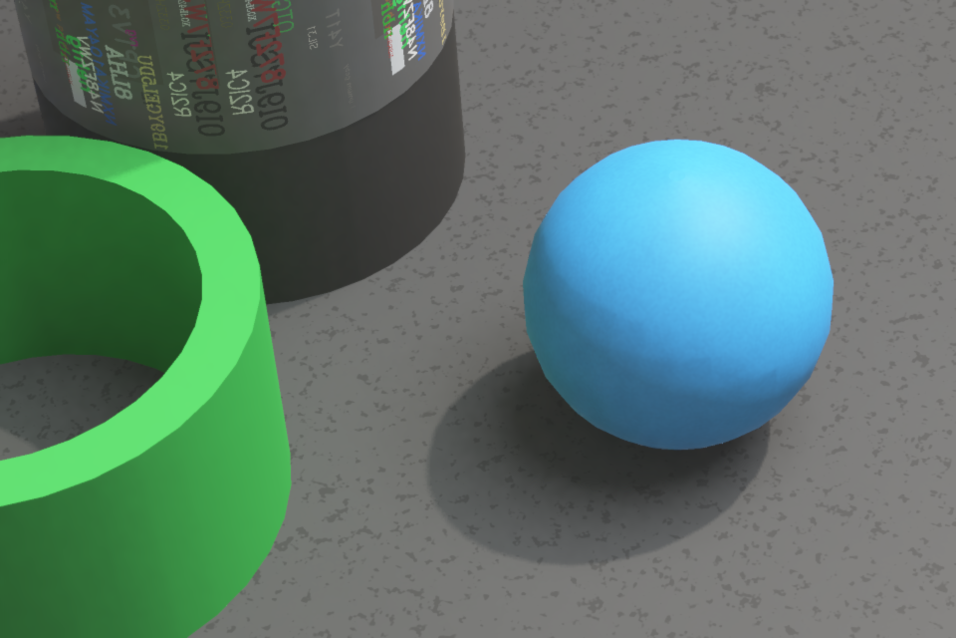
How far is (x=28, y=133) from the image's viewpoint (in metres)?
0.529

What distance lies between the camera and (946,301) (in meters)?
0.472

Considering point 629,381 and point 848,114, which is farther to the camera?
point 848,114

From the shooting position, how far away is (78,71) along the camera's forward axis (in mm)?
453

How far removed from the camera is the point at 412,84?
46.8 centimetres

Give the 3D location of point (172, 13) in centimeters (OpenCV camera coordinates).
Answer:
(-5.6, -5.6, 43.3)

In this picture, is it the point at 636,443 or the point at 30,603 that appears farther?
the point at 636,443

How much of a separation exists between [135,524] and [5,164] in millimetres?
86

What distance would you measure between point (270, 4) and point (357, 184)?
0.050 metres

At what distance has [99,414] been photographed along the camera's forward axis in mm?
463

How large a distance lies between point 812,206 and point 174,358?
0.448 ft

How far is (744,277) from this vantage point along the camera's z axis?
0.409 m

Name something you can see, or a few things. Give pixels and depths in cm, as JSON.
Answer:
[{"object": "ball", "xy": [677, 294], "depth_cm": 40.7}]

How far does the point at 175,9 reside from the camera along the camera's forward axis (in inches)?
17.02

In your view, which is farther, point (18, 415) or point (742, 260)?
point (18, 415)

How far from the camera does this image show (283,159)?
458mm

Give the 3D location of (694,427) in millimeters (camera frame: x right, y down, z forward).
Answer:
(38, 19, 420)

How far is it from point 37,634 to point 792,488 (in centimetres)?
13.9
